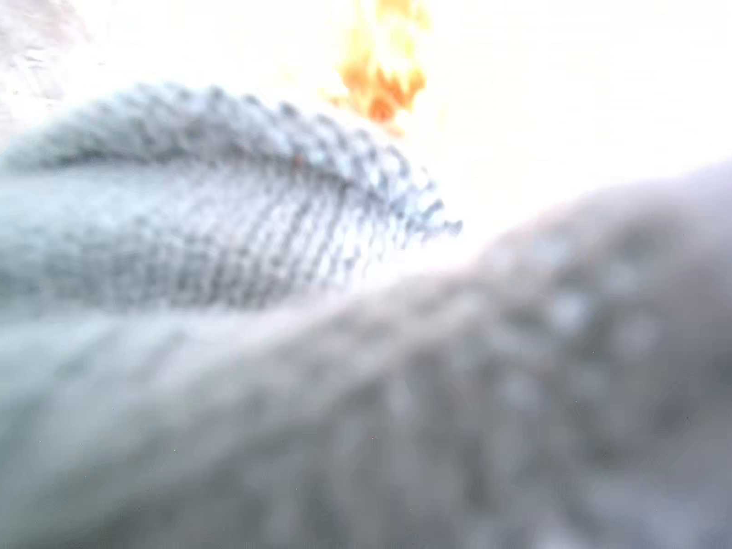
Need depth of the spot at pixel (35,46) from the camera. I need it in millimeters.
114
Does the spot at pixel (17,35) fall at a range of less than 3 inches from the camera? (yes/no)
No.
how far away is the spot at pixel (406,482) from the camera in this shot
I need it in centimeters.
4.3
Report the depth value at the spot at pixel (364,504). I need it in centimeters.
4.2
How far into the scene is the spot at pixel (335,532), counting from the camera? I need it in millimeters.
41
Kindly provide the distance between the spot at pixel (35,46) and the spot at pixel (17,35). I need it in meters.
0.004
